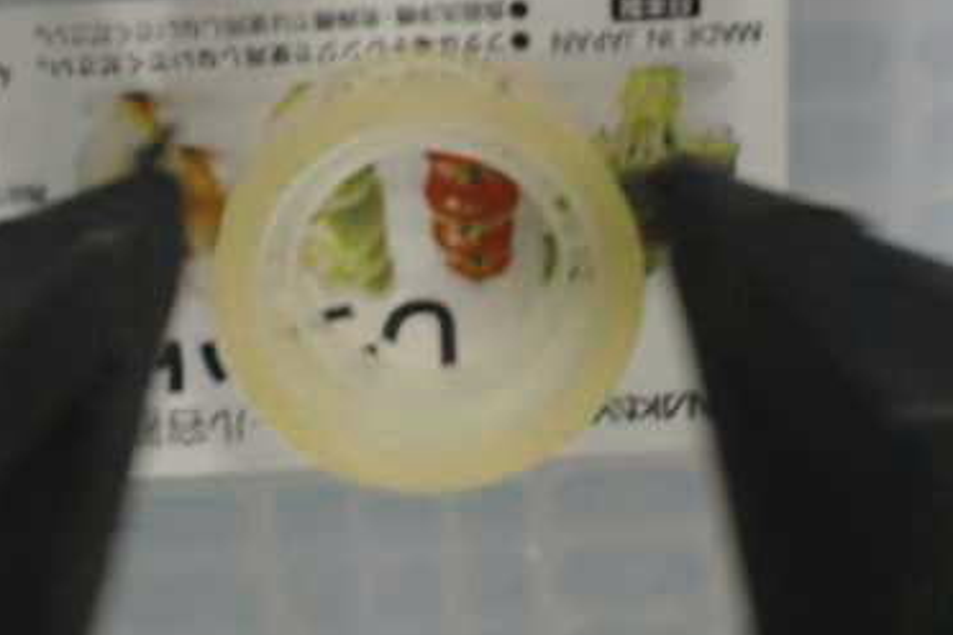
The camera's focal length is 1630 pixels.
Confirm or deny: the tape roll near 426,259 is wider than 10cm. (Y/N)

N

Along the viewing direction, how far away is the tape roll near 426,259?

Somewhere near 17.1cm.

